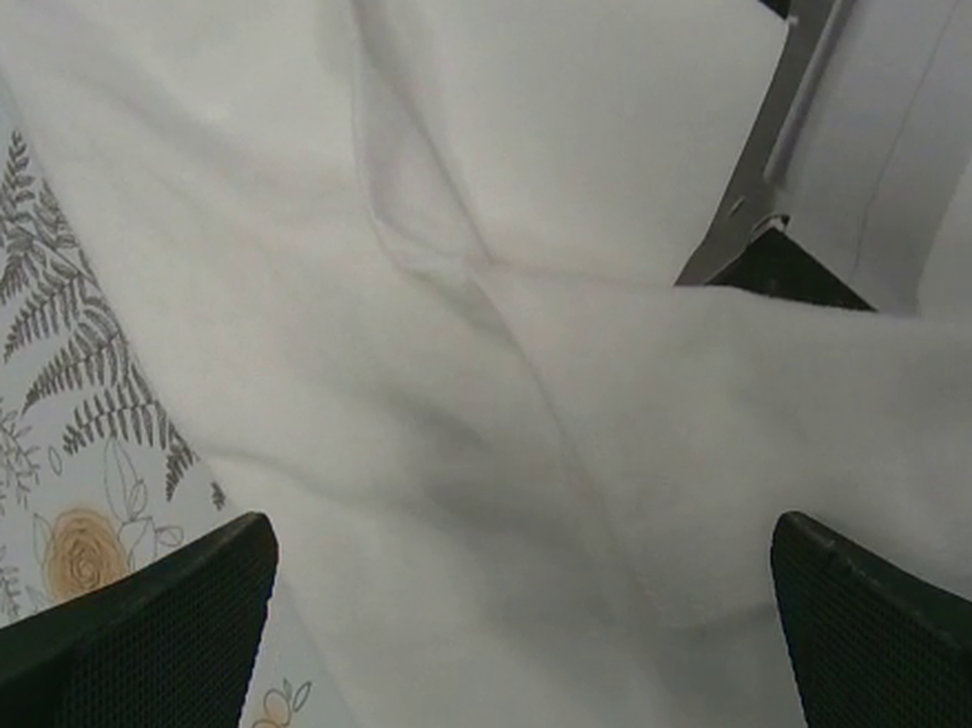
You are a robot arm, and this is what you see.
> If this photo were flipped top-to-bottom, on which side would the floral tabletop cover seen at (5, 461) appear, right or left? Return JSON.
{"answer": "left"}
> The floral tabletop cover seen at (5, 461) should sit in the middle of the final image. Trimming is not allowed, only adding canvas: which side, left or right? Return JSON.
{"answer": "left"}
